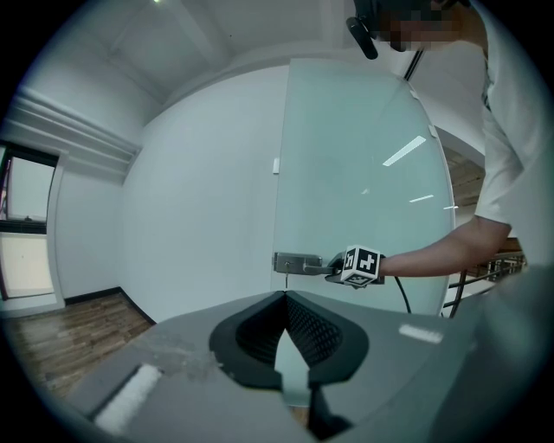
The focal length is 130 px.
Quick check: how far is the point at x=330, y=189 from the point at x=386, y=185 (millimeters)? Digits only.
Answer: 264
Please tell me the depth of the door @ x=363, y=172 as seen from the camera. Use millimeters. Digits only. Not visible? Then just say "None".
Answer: 475
